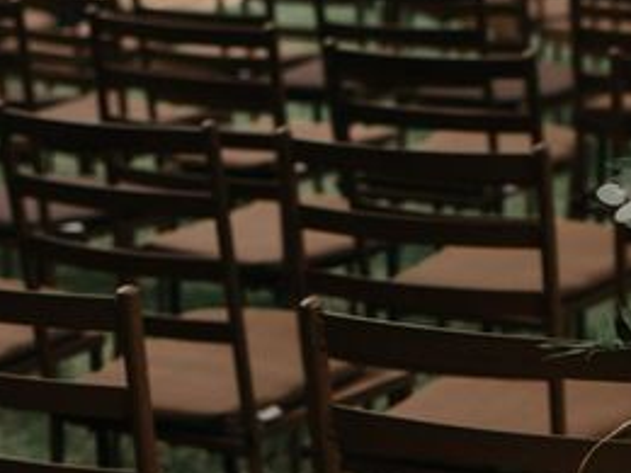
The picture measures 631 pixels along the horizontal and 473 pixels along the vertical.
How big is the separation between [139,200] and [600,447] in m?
1.55

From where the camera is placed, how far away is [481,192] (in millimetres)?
5049

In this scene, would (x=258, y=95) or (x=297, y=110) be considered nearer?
(x=258, y=95)

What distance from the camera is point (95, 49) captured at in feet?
16.8

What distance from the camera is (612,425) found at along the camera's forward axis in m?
3.67

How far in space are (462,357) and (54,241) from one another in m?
1.51

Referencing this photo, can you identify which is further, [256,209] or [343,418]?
[256,209]

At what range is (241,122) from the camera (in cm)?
908

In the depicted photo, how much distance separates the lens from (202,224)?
5013 mm

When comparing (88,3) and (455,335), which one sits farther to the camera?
(88,3)

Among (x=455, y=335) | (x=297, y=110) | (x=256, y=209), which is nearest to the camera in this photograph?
(x=455, y=335)

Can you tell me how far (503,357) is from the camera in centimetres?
241

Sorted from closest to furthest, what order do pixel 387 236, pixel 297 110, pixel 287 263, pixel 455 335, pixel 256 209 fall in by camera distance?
pixel 455 335
pixel 387 236
pixel 287 263
pixel 256 209
pixel 297 110

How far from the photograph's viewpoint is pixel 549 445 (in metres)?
2.38

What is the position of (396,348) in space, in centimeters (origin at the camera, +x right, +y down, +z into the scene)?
(10, 13, 252)

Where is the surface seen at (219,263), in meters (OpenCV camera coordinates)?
(-0.17, 0.05, 3.74)

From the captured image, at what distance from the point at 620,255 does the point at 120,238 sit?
1.14 meters

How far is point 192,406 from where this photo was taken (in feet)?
12.3

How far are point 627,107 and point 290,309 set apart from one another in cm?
204

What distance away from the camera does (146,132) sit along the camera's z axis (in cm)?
370

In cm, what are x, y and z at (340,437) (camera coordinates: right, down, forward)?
(3, 24, 254)

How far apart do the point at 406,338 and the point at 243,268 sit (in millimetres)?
2100

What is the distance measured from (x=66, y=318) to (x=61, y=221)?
232 cm
